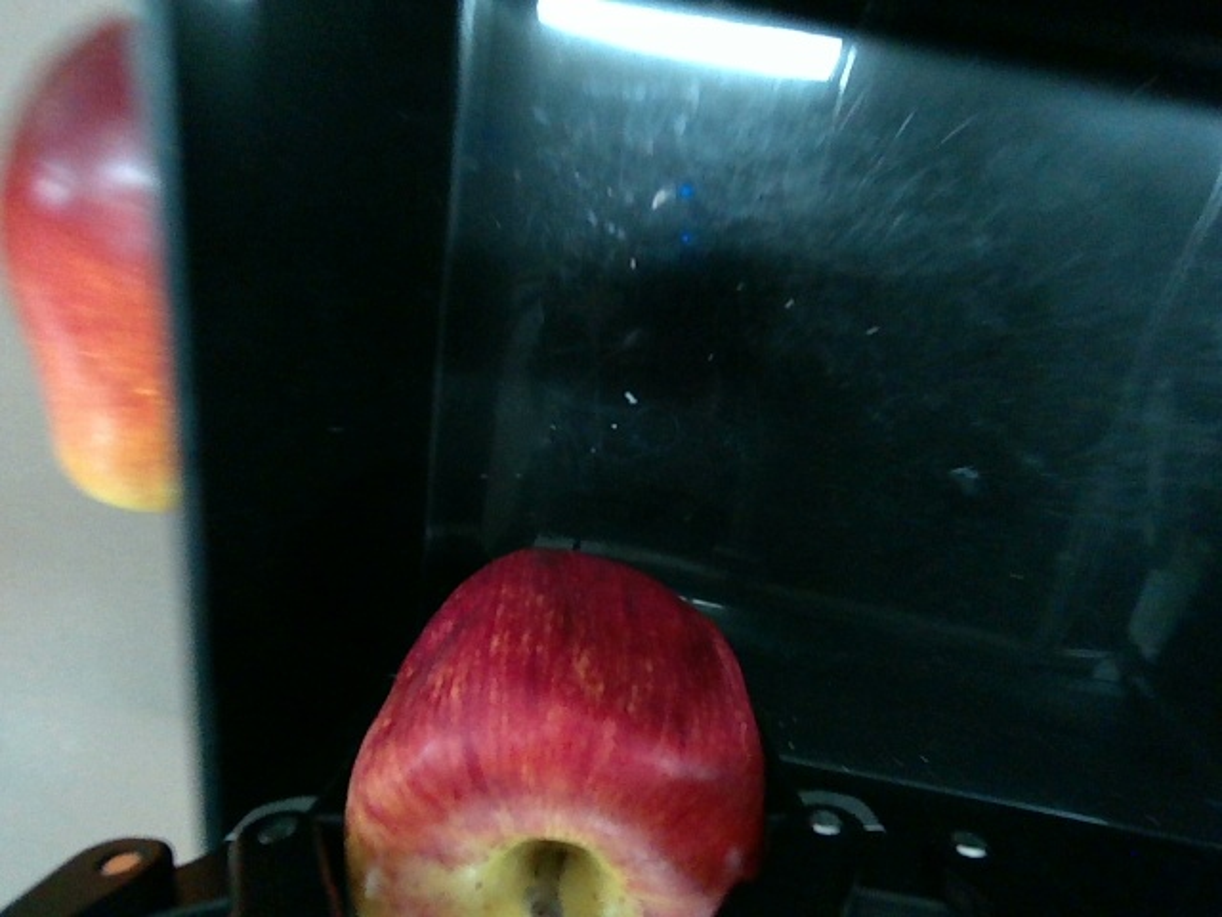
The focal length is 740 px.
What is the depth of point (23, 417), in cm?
22.5
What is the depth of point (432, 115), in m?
0.166
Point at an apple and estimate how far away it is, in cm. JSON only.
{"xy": [558, 746], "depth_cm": 10.8}
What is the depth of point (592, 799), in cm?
10.7
